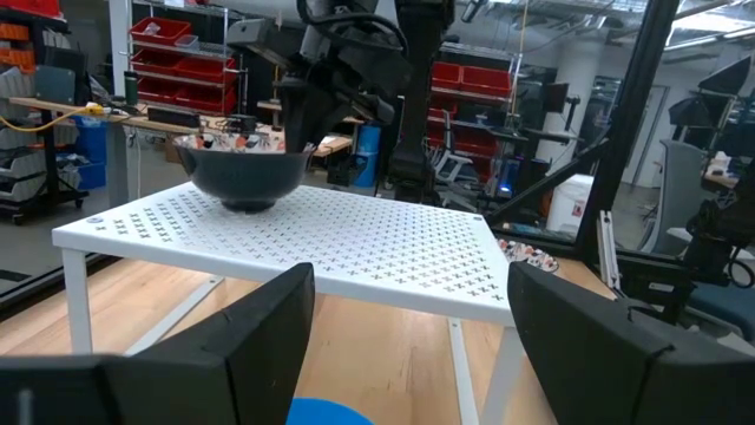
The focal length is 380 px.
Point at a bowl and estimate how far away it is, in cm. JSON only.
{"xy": [248, 178], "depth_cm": 29.8}
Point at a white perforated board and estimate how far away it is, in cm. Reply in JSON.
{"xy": [402, 254], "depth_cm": 29.2}
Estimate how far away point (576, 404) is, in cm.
7.7
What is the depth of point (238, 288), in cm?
46.5
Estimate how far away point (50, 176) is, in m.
2.302
